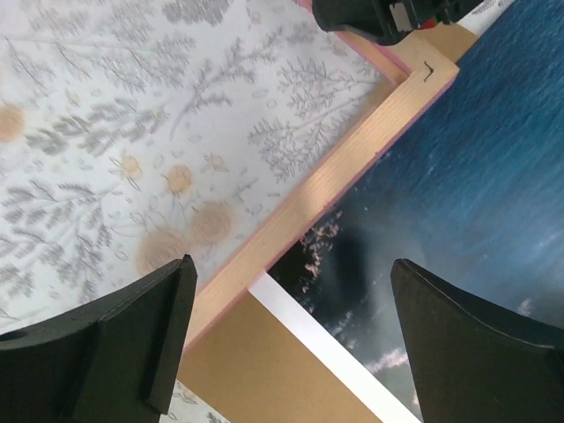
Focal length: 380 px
> Current distance from fingertips to the white strip at pixel (347, 369)? Roughly is fine. Don't use digits.
thirteen centimetres
